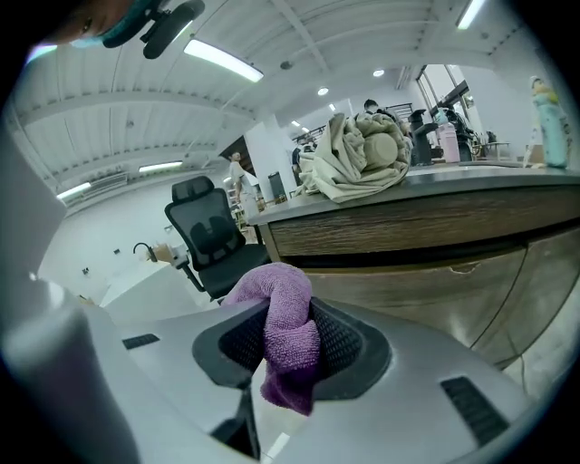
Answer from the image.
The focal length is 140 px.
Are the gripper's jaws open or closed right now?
Closed, on a purple cloth.
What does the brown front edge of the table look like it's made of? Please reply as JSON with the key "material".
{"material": "wood"}
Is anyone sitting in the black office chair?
No, it's empty.
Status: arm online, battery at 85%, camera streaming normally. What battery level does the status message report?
85%
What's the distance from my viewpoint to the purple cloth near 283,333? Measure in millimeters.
77 mm or so.
